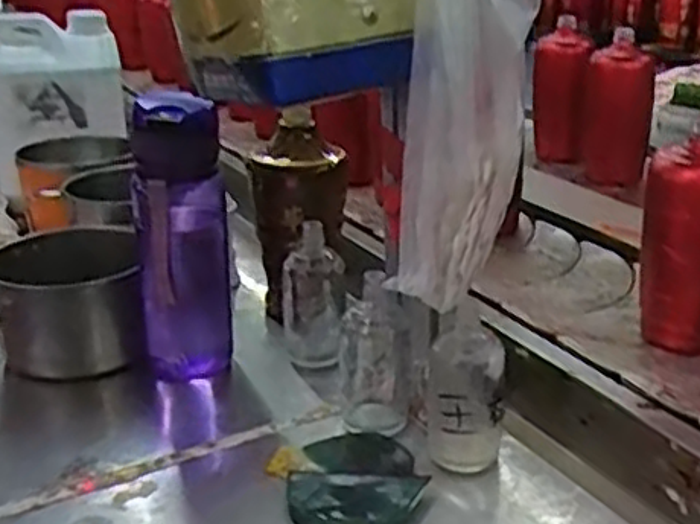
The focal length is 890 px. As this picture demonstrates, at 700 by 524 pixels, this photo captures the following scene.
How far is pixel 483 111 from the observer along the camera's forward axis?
1.783 feet

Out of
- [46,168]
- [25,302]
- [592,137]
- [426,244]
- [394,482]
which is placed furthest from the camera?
[592,137]

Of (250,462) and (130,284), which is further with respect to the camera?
(130,284)

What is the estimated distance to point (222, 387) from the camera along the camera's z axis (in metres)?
0.74

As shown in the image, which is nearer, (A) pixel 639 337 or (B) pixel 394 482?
(B) pixel 394 482

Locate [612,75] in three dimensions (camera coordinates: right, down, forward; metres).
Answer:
(0.315, -0.224, 1.048)

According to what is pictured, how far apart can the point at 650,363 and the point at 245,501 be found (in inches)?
13.04

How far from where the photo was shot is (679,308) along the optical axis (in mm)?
696

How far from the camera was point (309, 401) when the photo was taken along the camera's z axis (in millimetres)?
715

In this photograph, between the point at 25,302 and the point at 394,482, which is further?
the point at 25,302

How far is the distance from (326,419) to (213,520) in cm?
12.3

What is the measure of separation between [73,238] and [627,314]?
50.0 cm

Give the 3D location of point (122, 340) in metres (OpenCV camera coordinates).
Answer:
(-0.183, 0.064, 0.743)

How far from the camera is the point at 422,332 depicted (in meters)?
0.66

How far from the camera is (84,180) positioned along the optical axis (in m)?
0.92

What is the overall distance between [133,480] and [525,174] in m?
0.54

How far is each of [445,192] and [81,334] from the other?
337mm

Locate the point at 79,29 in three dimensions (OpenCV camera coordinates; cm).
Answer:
(-30.1, -26.0, 104.0)

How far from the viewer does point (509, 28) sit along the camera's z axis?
0.52 metres

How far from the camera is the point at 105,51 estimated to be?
1.06 meters

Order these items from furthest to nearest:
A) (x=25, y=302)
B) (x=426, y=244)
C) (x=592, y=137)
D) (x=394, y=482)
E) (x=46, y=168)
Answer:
(x=592, y=137) > (x=46, y=168) > (x=25, y=302) > (x=394, y=482) > (x=426, y=244)

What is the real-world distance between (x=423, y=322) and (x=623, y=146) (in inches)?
21.17

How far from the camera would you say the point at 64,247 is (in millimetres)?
810
